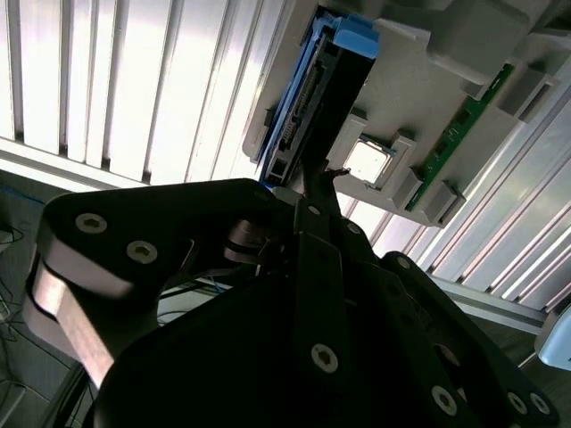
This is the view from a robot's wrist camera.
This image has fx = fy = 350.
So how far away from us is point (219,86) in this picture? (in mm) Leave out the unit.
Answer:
294
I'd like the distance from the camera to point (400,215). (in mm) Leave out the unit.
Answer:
346
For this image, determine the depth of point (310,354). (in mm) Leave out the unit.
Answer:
65
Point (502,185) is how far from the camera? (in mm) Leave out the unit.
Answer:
332
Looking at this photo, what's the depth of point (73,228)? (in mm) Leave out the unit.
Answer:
73
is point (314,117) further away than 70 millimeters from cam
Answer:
Yes.
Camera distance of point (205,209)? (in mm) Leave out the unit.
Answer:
97
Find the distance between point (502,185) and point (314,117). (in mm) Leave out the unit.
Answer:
265
